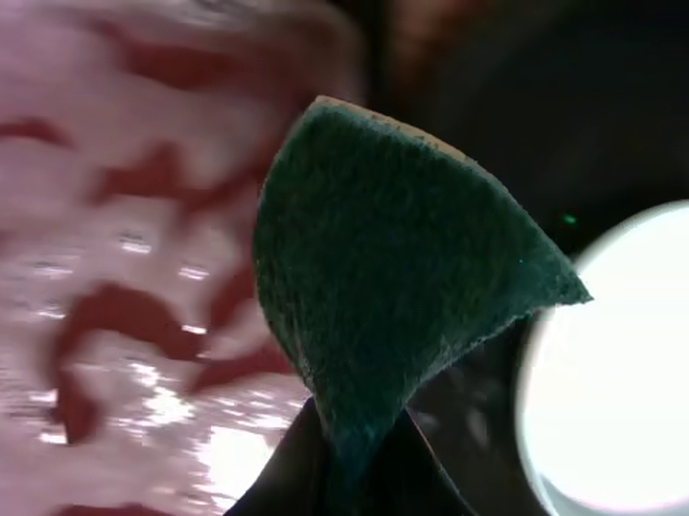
1. Give me the depth of the green sponge at (x=383, y=273). In millimetres, please. A rough figure will do. Return JSON.
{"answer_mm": 78}
2. Checking: how far is the point at (x=300, y=220) from my camera right now, in millimetres? A rough figure will do. Return JSON.
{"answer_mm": 82}
3. Does the point at (x=197, y=303) or the point at (x=349, y=483) sit farther from the camera? Return JSON.
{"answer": "point at (x=197, y=303)"}
4. Guess how far the point at (x=306, y=482) is from the lens. In millimetres, please. A rough figure will do. Return JSON.
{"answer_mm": 62}
5. Given the point at (x=467, y=321) and the point at (x=174, y=217), return the one farther from the camera. Return JSON.
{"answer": "point at (x=174, y=217)"}
